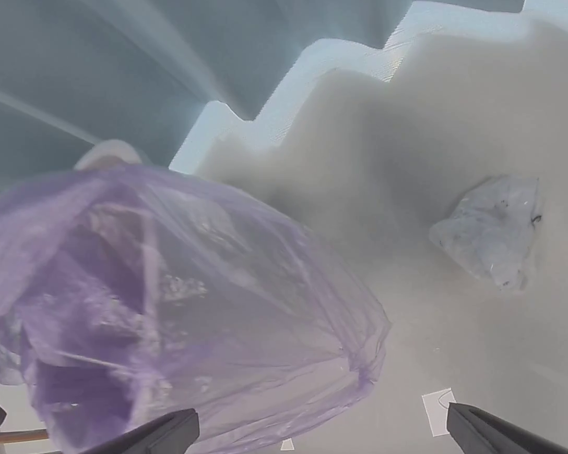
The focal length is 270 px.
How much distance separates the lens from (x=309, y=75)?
0.449 metres

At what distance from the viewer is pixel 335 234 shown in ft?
1.120

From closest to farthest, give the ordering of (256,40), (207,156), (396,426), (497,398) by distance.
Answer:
1. (497,398)
2. (396,426)
3. (256,40)
4. (207,156)

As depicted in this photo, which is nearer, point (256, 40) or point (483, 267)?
point (483, 267)

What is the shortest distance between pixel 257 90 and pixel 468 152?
0.309 metres

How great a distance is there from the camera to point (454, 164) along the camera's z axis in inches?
11.46

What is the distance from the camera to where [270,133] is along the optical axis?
0.449 meters

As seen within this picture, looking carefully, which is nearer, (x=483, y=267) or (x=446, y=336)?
(x=483, y=267)

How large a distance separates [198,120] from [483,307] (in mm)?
538

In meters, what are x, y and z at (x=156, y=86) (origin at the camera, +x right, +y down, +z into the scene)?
(-0.208, -0.232, 0.411)

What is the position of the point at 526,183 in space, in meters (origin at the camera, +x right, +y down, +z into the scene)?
(0.230, -0.055, 0.201)

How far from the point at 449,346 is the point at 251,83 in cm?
43.8

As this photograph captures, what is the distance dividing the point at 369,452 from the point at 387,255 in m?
0.243

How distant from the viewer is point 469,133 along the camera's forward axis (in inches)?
11.51

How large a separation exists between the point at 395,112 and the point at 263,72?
0.203m

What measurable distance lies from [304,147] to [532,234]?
318mm

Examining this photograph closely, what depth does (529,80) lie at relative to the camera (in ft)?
0.884

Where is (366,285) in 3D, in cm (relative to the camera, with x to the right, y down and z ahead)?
(9.7, 6.7, 30.1)

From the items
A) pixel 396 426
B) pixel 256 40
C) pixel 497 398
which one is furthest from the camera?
pixel 256 40

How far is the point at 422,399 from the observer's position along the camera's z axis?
230mm

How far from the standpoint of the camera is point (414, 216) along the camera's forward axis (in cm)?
29.7

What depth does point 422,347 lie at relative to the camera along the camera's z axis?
0.817 feet

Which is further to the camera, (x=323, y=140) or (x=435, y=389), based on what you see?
(x=323, y=140)
